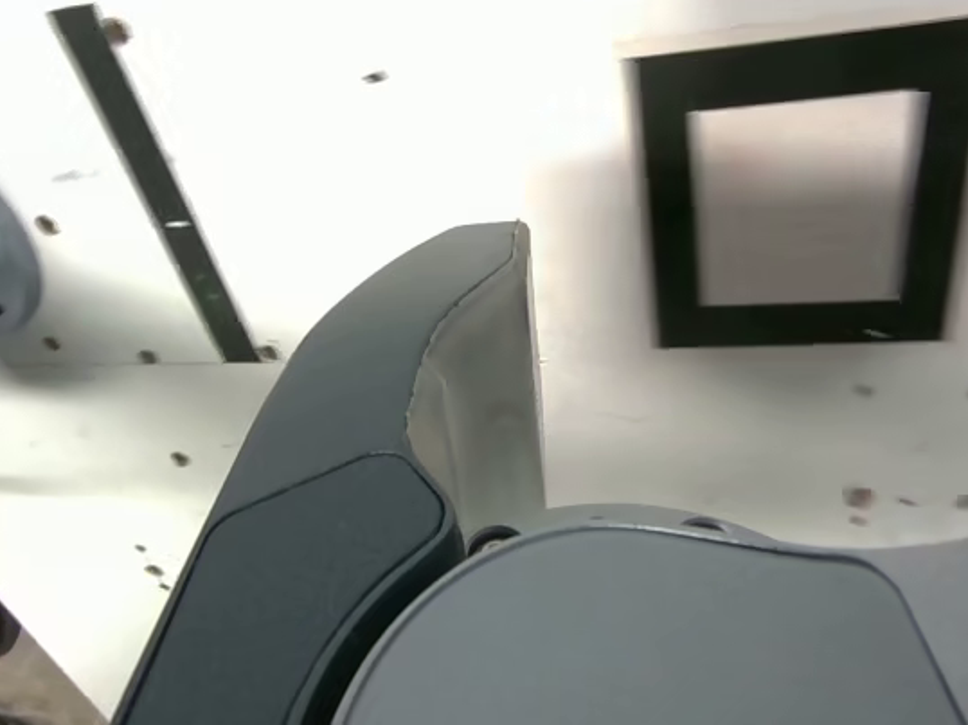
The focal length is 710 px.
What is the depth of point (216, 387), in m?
0.322
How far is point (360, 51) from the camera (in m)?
0.221
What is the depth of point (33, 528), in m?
0.426
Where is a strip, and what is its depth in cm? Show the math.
Location: (150, 168)
Endpoints: (70, 7), (239, 361)
Size in pixels = √((239 − 70)² + (361 − 7)²) = 392 px
Real size ≈ 14.8 cm
Depth = focal length × real size ÷ size in pixels = 710 × 14.8 ÷ 392 = 26.8 cm
